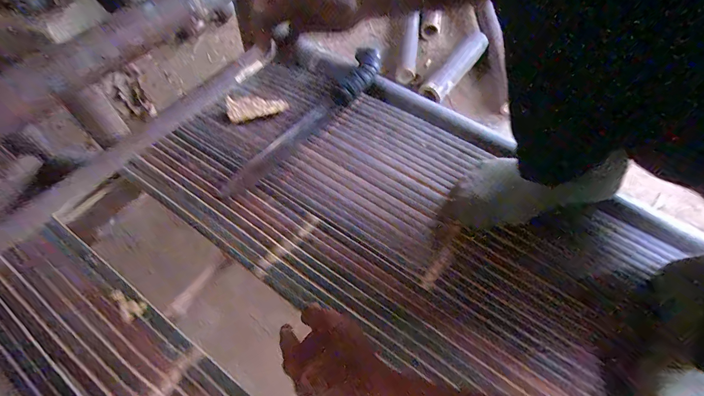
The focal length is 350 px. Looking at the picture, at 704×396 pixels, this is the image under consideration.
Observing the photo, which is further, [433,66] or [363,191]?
[433,66]

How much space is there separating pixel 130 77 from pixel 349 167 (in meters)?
0.943

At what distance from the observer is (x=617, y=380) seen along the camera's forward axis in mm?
351

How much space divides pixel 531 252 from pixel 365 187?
9.49 inches

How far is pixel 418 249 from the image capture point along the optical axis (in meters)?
0.460

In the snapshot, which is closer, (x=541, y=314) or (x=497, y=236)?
(x=541, y=314)

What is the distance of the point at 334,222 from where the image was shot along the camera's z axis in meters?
0.480

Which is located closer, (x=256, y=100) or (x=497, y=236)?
(x=497, y=236)

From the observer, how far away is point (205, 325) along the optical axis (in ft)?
2.325

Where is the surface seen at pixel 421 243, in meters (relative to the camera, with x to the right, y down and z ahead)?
(0.093, 0.061, 0.463)

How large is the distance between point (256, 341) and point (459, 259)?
0.511 meters

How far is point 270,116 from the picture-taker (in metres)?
0.563

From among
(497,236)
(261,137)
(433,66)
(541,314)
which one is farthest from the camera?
(433,66)

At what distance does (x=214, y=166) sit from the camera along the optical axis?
509 millimetres

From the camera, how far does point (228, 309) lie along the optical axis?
0.736 metres

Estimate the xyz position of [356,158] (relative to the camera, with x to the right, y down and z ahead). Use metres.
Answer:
(0.007, -0.062, 0.542)

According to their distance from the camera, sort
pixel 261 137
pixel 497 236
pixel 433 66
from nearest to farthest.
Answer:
pixel 497 236
pixel 261 137
pixel 433 66

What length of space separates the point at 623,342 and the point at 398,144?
1.217 ft

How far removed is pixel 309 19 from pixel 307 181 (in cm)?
123.7

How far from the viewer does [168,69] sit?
1088 mm

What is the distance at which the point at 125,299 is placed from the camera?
1.320ft

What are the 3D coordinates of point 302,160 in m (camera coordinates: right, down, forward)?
(-0.076, -0.056, 0.526)

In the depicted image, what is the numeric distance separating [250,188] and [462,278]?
0.312m
